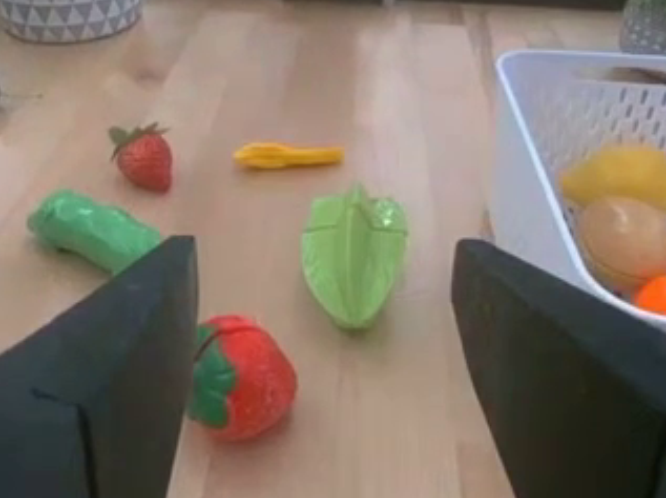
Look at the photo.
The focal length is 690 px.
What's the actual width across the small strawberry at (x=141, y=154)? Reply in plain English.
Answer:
Roughly 31 mm.
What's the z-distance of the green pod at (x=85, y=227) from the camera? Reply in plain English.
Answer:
It's 336 mm away.
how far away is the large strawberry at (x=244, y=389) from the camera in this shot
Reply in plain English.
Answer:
Close to 247 mm.
